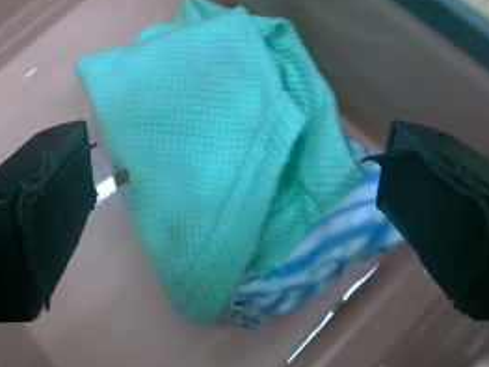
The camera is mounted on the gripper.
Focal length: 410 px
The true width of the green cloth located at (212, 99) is 3 in.
